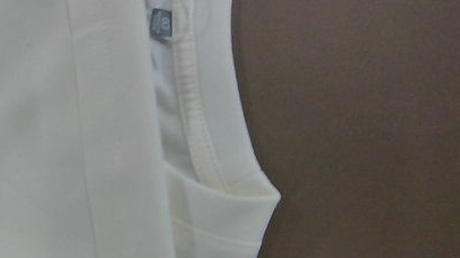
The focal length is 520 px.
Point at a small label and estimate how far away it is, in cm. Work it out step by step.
Location: (161, 19)
Opposite edges: (160, 9), (160, 39)
Apparent size = 39 - 9 = 30 px
Real size ≈ 1.4 cm
Distance = focal length * real size / apparent size = 520 * 1.4 / 30 = 24.3 cm
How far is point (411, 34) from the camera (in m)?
0.243
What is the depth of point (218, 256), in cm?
23.6
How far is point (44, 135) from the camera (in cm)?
25.2
